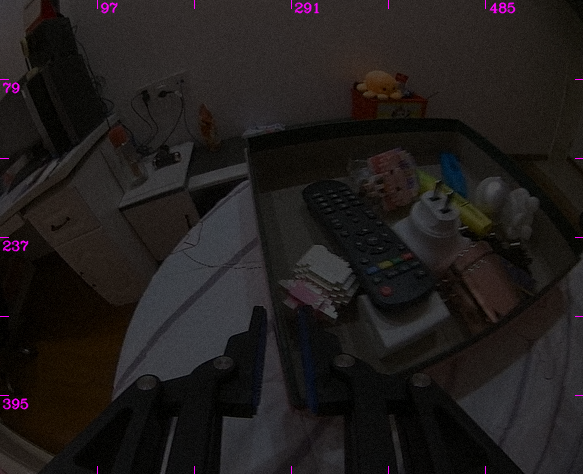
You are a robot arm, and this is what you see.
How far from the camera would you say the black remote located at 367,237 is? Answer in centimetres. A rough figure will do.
17

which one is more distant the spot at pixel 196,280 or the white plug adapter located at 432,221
spot at pixel 196,280

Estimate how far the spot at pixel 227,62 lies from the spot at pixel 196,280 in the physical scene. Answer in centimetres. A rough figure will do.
105

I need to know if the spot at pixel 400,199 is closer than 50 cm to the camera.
yep

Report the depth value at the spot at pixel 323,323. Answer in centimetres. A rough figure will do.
16

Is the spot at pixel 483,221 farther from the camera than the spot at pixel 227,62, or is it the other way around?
spot at pixel 227,62

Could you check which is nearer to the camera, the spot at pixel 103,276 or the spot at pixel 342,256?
spot at pixel 342,256

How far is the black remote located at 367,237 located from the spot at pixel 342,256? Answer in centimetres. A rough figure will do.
2

